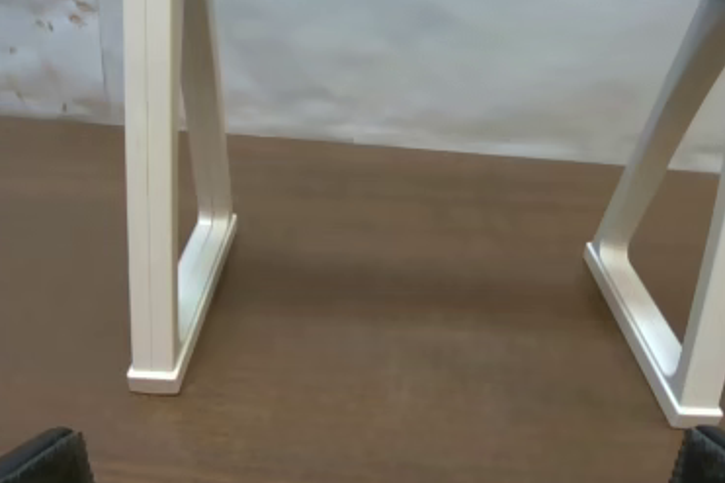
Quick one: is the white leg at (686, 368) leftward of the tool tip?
No.
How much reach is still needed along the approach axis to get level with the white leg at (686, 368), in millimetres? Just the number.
196
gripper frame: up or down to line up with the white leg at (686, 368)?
down
